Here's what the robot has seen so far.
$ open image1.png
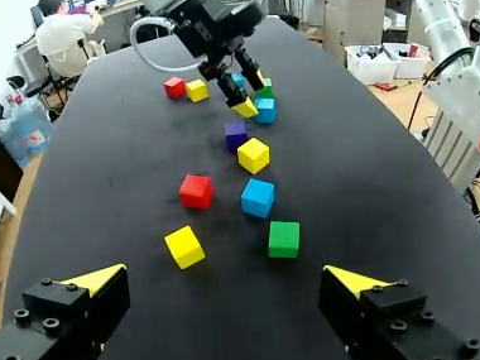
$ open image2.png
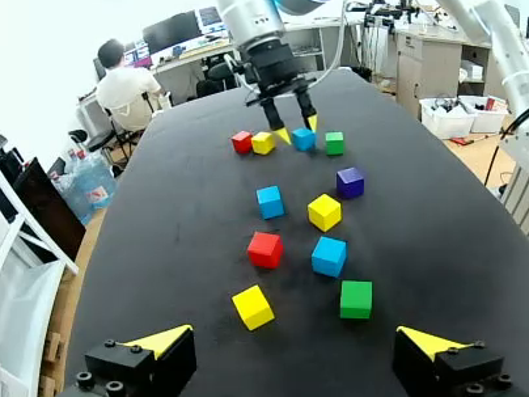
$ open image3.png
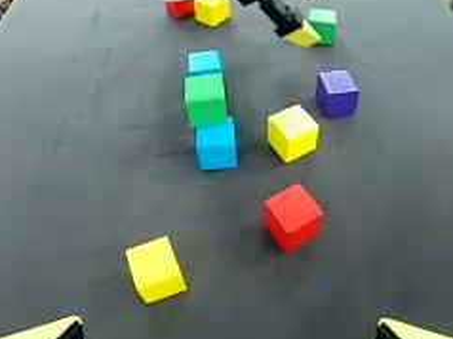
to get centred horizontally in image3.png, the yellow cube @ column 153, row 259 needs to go right.
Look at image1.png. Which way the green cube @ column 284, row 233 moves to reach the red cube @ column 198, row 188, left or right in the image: left.
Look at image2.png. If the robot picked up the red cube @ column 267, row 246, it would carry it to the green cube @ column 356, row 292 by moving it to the right in the frame.
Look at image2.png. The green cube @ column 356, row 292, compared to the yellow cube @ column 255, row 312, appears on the right side in the image.
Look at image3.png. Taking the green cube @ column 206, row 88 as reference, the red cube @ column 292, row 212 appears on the right side in the photo.
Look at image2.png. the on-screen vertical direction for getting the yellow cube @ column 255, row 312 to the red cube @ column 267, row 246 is up
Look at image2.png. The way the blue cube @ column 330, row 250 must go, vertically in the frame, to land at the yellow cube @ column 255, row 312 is down.
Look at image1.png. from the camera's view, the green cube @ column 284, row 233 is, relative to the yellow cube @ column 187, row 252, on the right.
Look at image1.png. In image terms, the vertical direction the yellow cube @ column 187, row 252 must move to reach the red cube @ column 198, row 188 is up.
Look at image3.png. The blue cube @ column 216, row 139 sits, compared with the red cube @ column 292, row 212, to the left in the photo.
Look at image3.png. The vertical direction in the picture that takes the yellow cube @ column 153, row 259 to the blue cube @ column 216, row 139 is up.
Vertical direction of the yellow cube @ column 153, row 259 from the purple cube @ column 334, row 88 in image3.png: down
